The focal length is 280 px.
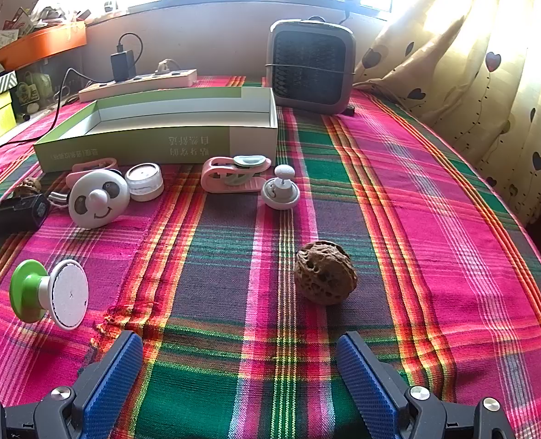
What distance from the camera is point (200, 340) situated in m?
0.114

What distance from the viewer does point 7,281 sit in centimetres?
12.1

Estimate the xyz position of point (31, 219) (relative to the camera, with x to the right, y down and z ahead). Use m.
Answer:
(-0.174, -0.007, 0.154)

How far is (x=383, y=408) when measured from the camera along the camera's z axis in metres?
0.064

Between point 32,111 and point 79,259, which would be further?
point 32,111

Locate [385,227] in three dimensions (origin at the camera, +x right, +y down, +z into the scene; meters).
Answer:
(0.081, 0.004, 0.189)

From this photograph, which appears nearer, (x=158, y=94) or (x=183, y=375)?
(x=183, y=375)

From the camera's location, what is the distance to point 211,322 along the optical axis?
122 millimetres

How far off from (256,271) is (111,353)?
87mm

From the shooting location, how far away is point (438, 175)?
27.2cm

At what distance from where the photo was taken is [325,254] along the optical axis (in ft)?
0.407

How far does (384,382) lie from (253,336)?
0.064 m

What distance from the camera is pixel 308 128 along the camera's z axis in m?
0.326

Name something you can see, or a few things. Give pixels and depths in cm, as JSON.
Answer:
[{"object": "shallow cardboard tray", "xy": [166, 143], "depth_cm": 22.0}, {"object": "green-and-white knob", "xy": [49, 292], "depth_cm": 8.8}, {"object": "pitted walnut", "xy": [325, 272], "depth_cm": 12.3}]

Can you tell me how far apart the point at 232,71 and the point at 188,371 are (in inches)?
27.28

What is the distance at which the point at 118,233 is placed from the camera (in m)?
0.164

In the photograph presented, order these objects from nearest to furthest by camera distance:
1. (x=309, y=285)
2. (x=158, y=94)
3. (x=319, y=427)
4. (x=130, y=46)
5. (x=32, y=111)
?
1. (x=319, y=427)
2. (x=309, y=285)
3. (x=158, y=94)
4. (x=32, y=111)
5. (x=130, y=46)

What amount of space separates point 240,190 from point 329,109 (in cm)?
23.1
